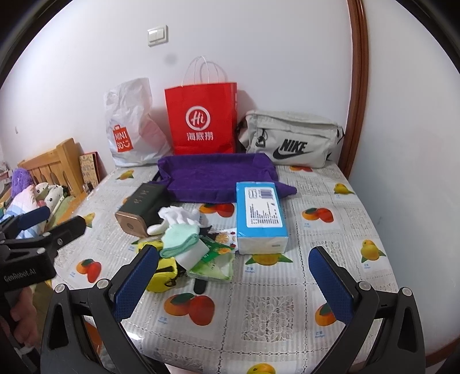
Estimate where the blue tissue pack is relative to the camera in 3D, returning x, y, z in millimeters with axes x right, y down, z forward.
[48, 52, 304]

